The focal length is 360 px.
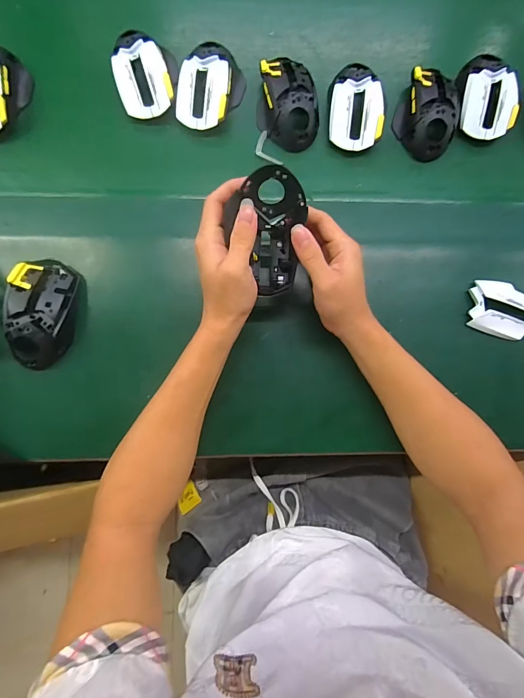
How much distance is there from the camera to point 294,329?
0.421 metres

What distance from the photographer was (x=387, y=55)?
43.6 centimetres

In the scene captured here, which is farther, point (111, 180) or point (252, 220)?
point (111, 180)

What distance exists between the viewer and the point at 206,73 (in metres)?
0.402

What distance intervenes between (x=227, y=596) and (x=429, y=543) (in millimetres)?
304

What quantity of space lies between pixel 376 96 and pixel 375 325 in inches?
10.96

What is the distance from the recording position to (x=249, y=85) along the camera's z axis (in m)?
0.435

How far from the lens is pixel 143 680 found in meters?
0.246

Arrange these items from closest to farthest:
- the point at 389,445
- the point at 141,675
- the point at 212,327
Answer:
the point at 141,675 → the point at 212,327 → the point at 389,445

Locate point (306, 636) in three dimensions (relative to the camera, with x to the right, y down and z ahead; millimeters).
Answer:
(42, 266, 346)

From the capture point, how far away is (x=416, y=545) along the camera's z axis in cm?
51.3

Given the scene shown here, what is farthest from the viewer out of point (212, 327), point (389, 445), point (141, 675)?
point (389, 445)

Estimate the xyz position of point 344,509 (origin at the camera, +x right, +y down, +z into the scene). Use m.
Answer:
(0.117, 0.225, 0.514)

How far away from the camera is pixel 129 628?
267mm

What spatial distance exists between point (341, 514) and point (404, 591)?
132 mm

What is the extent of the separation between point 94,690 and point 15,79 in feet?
1.939

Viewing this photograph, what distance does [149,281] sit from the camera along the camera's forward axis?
426 millimetres

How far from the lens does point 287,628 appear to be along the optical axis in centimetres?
34.9

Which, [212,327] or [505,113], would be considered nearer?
[212,327]

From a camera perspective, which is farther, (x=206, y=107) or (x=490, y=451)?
(x=206, y=107)

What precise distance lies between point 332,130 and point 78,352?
1.321ft

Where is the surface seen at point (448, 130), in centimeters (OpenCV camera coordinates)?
(22.8, -26.7, 41.5)

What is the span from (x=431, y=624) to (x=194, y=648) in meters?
0.277
